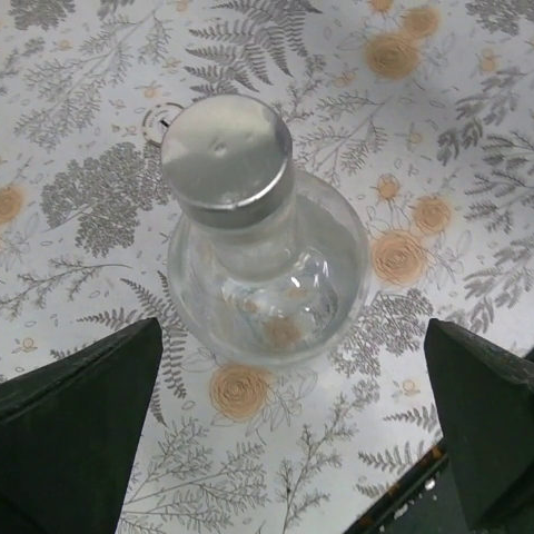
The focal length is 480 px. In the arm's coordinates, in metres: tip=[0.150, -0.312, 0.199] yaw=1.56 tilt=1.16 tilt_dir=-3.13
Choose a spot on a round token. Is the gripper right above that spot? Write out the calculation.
Round token: at (152, 125)
Where the gripper would land: (306, 376)
Offset right in the image ≈ -0.123 m
Offset up in the image ≈ 0.199 m
Image right, in the arm's axes = (cos(yaw), sin(yaw)) = (cos(1.56), sin(1.56)) = (0.011, 1.000)
Image up, in the arm's axes = (-sin(yaw), cos(yaw)) = (-1.000, 0.011)
Move = offset right × image right + offset up × image up = -0.123 × (0.011, 1.000) + 0.199 × (-1.000, 0.011) = (-0.200, -0.121) m
New position = tip + move = (0.150, -0.312) + (-0.200, -0.121) = (-0.050, -0.433) m
Distance to move = √((-0.200)² + (-0.121)²) = 0.234 m
Lined up (within 0.02 m)? 0.234 ≥ 0.02, so no
